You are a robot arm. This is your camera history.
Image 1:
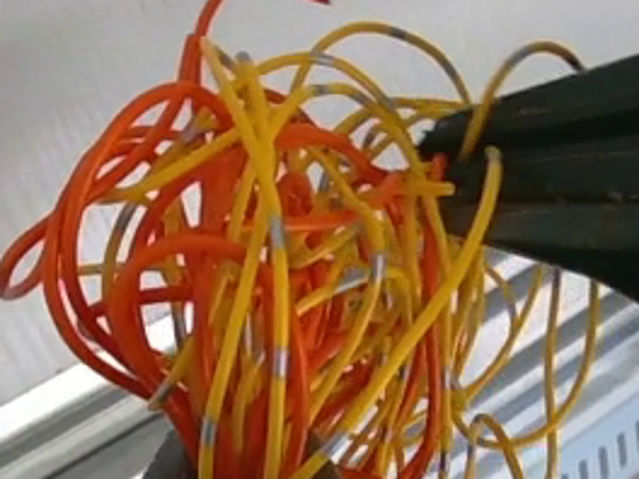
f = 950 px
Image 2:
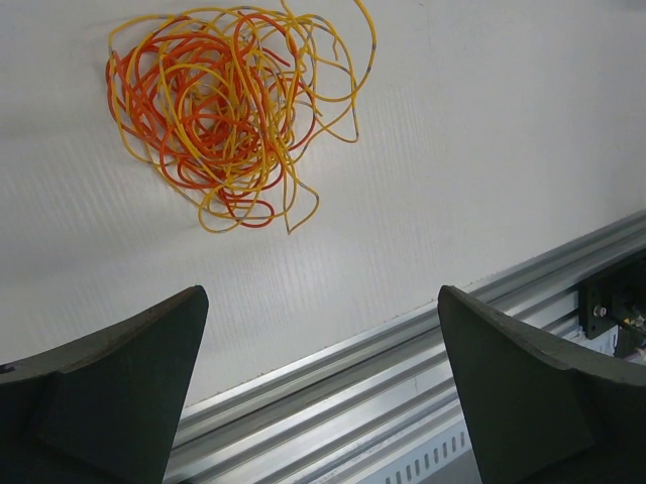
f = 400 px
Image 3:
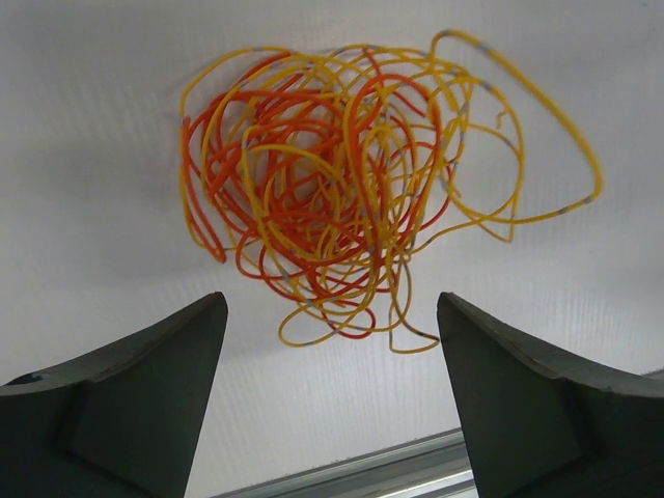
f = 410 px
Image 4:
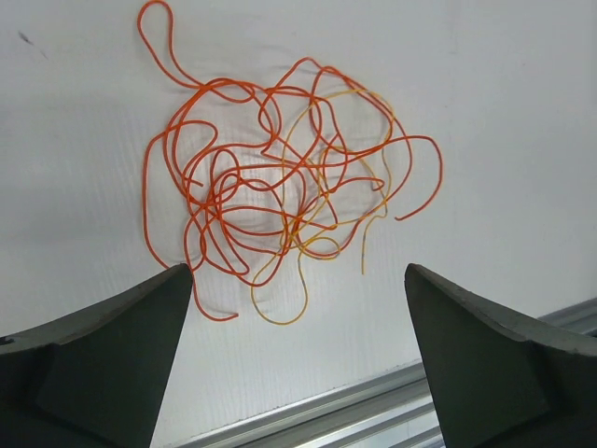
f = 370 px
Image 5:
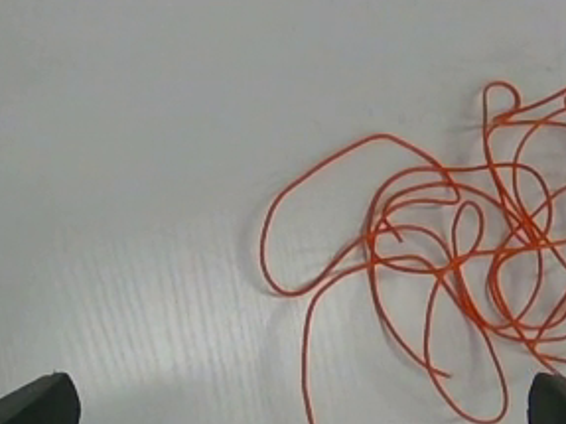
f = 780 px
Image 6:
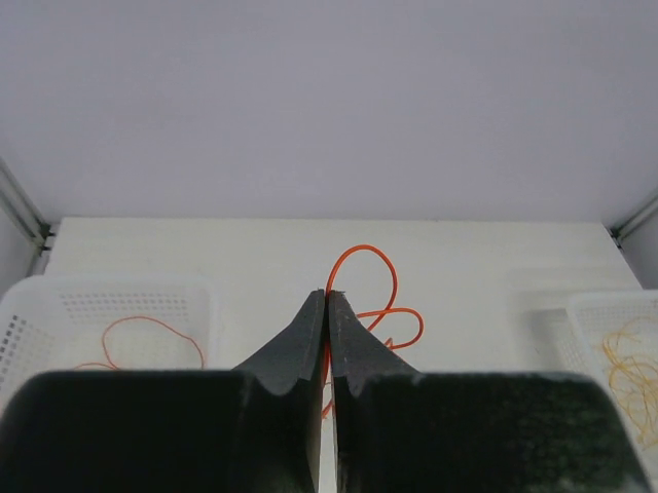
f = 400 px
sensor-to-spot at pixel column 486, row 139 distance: 66 centimetres
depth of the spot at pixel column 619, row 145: 71 centimetres
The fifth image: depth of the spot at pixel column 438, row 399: 33 centimetres
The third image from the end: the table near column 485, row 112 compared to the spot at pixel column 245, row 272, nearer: the spot at pixel column 245, row 272
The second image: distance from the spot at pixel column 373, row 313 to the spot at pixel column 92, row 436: 25 centimetres
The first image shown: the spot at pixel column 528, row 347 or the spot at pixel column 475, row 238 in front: the spot at pixel column 475, row 238
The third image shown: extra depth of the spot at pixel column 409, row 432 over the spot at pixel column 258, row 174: 8 centimetres
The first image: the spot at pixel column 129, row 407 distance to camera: 27 centimetres
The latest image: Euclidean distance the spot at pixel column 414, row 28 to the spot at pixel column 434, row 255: 41 centimetres
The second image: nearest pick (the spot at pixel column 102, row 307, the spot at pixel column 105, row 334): the spot at pixel column 105, row 334
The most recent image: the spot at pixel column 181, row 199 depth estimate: 69 centimetres
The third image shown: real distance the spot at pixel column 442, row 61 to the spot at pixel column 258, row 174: 9 centimetres
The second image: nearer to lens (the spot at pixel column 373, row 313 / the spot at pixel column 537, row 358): the spot at pixel column 537, row 358
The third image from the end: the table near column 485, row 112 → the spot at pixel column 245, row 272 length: 25 centimetres
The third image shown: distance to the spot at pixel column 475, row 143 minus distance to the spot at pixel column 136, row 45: 4 centimetres
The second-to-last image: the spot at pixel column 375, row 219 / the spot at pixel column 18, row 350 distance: 15 centimetres
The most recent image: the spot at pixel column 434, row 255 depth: 77 centimetres
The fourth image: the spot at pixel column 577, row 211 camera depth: 38 centimetres
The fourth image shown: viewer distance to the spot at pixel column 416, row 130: 30 centimetres
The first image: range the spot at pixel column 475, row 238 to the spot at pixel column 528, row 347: 23 centimetres
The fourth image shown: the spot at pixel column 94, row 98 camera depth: 22 centimetres
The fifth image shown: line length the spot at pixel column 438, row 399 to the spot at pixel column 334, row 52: 16 centimetres
